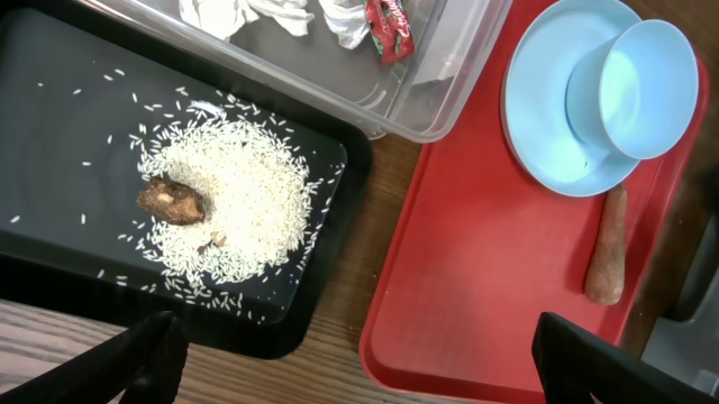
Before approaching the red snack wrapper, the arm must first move 3 cm to the right and 6 cm up.
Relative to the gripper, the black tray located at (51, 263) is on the left.
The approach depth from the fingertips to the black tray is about 14 cm.
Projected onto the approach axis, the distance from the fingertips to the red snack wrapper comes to 23 cm.
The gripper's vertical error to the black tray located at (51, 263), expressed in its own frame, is 8 cm down.
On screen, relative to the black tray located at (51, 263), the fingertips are lower.
